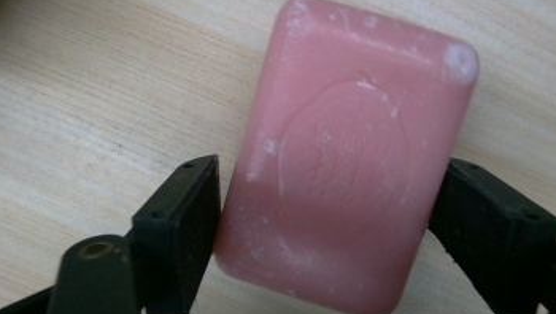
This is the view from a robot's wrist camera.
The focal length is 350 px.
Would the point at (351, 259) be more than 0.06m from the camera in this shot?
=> yes
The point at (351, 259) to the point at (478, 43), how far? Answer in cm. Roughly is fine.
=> 8cm
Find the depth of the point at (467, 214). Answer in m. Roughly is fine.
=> 0.08m
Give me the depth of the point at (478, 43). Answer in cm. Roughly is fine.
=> 10cm
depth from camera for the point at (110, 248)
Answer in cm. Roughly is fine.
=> 6cm
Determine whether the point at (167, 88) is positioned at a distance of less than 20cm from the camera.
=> yes
